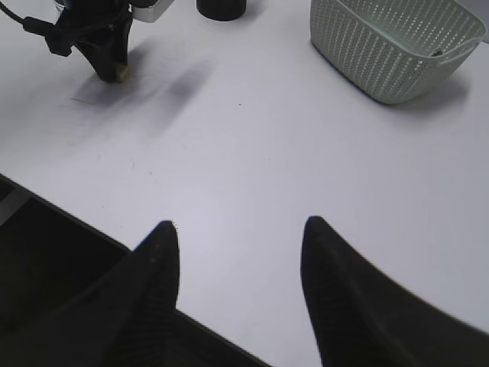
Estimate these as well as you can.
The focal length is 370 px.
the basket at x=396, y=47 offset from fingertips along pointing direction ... 13.2 in.
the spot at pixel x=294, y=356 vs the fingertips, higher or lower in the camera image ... Lower.
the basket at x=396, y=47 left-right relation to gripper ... Right.
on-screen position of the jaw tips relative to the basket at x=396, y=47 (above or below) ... Below.
